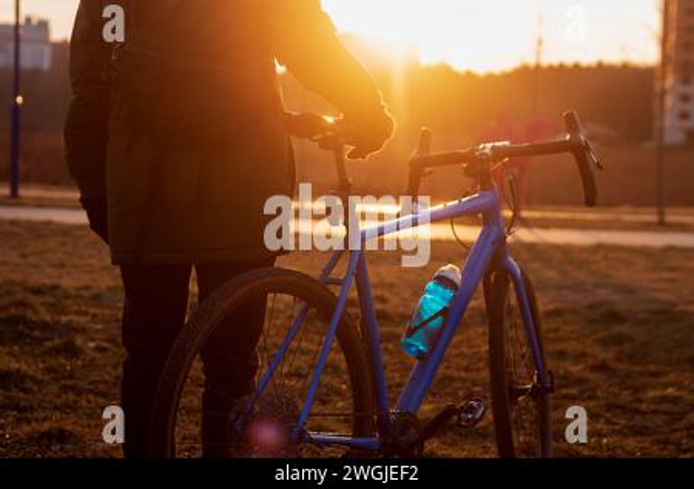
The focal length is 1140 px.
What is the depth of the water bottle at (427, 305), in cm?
322.3
